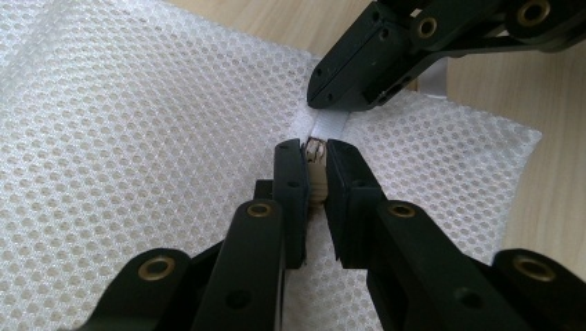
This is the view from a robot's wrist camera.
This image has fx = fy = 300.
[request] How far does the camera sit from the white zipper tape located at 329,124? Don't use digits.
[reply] twelve centimetres
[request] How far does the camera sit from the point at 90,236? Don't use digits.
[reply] ten centimetres
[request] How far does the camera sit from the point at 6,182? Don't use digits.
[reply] ten centimetres
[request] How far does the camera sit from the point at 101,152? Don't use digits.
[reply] eleven centimetres
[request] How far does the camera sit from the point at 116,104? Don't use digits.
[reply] eleven centimetres
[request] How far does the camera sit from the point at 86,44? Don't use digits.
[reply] twelve centimetres
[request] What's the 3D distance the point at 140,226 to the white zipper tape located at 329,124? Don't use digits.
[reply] eight centimetres
